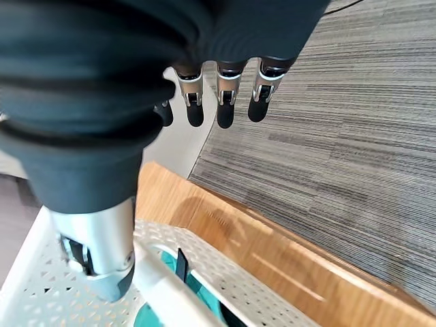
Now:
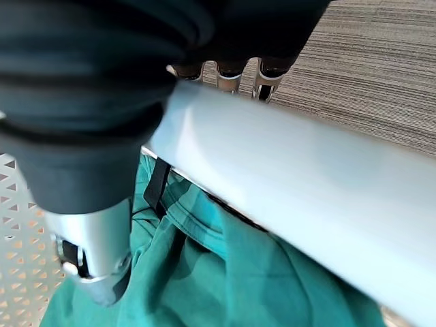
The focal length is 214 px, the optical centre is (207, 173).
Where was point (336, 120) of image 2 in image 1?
[362, 132]
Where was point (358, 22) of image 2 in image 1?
[367, 27]
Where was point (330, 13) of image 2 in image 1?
[336, 25]
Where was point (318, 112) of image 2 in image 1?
[341, 125]
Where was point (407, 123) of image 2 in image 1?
out of view
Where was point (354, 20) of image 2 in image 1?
[363, 26]
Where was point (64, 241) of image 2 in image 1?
on the gripper
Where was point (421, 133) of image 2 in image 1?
out of view
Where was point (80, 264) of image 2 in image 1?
on the gripper
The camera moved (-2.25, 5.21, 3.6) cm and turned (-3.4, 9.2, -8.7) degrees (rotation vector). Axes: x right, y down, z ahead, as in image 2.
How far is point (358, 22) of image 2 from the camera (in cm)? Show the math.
Match in image 1: (367, 27)
Lens distortion: small
Without the rotation = (367, 27) rotated by (3.4, -9.2, 8.7) degrees = (342, 47)
Shift in y = 47 - 22 = 25 px
Pixels from centre = 47 - 173 = -126 px
Depth = (focal length × move down - pixels from centre × move ahead) / shift = (214 × 5.21 - (-126) × 3.6) / 25 = (1114.94 - (-453.6)) / 25 = 1568.54 / 25 = 62.7 cm
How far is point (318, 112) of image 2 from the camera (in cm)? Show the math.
Match in image 1: (341, 125)
Lens distortion: small
Without the rotation = (341, 125) rotated by (3.4, -9.2, 8.7) degrees = (305, 133)
Shift in y = 133 - 112 = 21 px
Pixels from centre = 133 - 173 = -40 px
Depth = (focal length × move down - pixels from centre × move ahead) / shift = (214 × 5.21 - (-40) × 3.6) / 21 = (1114.94 - (-144)) / 21 = 1258.94 / 21 = 59.9 cm
